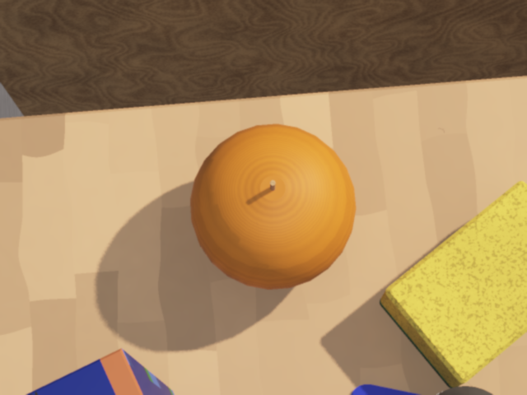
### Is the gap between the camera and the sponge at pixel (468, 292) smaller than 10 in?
no

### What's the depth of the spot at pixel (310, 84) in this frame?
Close to 43.0 in.

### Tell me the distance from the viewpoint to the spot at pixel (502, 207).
About 22.8 in.

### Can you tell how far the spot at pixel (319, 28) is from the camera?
The depth is 37.6 in.

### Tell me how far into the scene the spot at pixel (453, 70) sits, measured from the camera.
I'd say 42.7 in.

